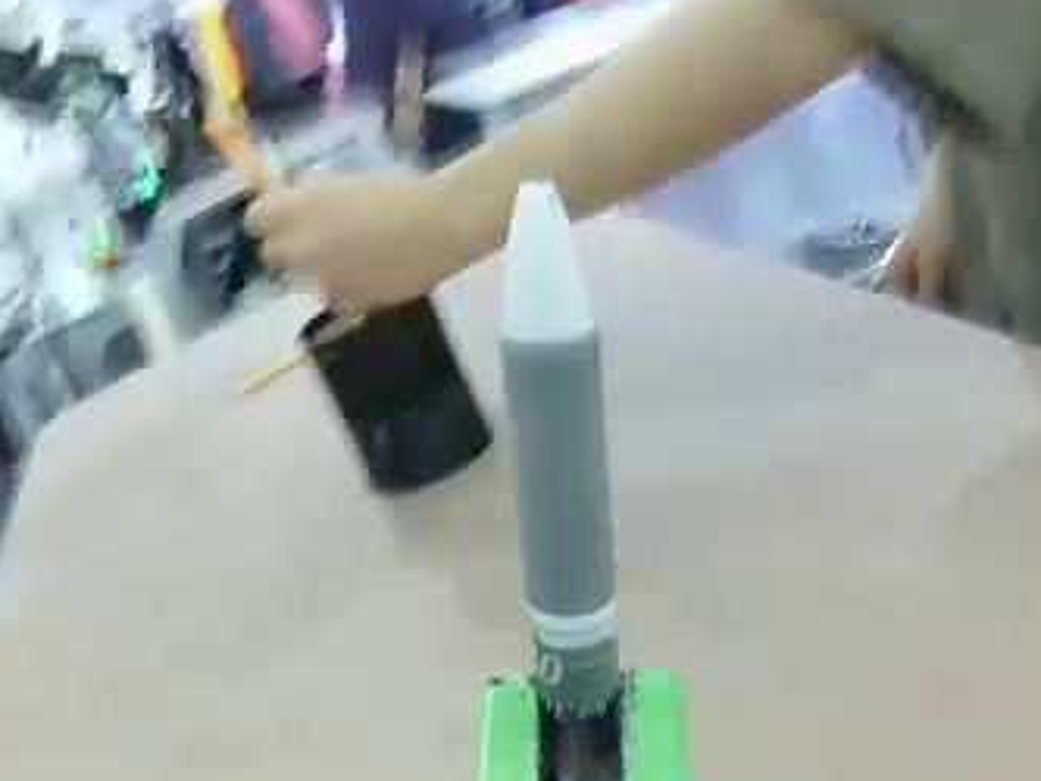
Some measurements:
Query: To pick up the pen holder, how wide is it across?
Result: Maybe 0.068 meters.
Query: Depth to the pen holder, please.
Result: The depth is 0.597 meters.
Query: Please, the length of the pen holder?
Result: Roughly 0.097 meters at its longest.
